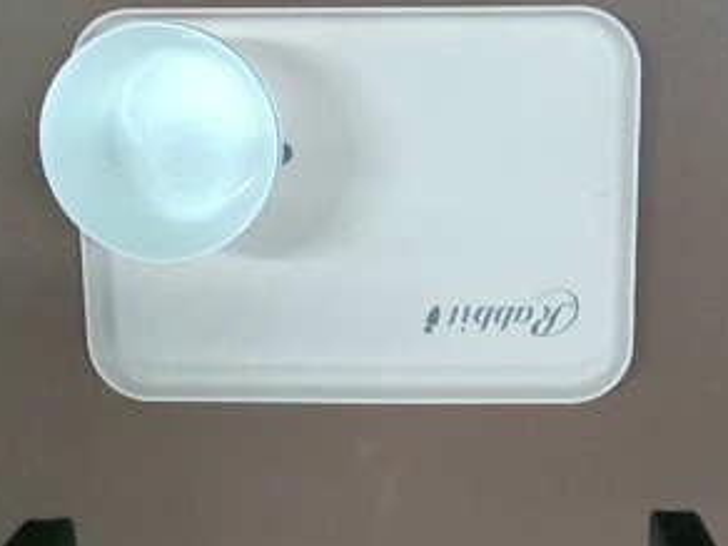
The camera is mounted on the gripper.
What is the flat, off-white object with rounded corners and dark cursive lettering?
A tray

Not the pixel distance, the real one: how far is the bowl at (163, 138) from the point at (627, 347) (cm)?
28.0 cm

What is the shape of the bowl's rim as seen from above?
Round

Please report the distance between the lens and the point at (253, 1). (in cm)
51.2 cm

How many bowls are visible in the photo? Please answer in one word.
One

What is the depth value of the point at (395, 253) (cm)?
54.0 cm

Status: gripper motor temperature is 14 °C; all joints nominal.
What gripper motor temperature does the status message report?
14 °C

